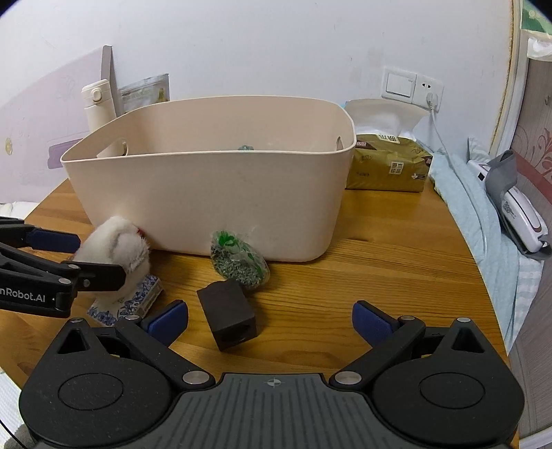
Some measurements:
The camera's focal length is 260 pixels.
Is a right pan the correct fix for the small blue-and-white patterned box at (x=127, y=301) being off-centre?
1) no
2) yes
1) no

In a 1x2 grid whose cells are indexed by increasing x, which cell contains the gold tissue pack, column 1 or column 0?
1) column 1
2) column 0
1) column 1

